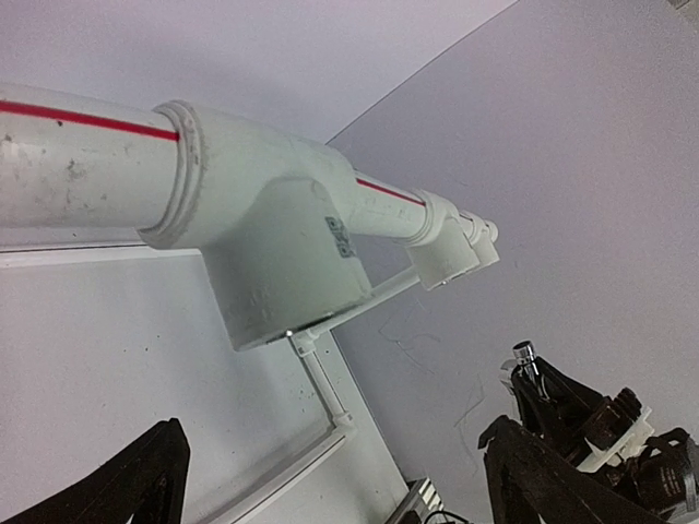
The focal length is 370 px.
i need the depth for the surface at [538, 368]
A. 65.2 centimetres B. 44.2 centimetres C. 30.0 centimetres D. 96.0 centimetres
C. 30.0 centimetres

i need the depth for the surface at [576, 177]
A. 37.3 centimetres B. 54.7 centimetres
B. 54.7 centimetres

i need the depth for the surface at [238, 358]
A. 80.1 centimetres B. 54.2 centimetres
B. 54.2 centimetres

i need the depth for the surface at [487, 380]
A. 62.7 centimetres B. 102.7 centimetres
A. 62.7 centimetres

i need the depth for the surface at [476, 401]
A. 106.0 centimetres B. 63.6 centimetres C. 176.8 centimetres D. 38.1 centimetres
B. 63.6 centimetres

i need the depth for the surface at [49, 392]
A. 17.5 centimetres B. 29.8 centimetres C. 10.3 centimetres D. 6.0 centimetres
B. 29.8 centimetres

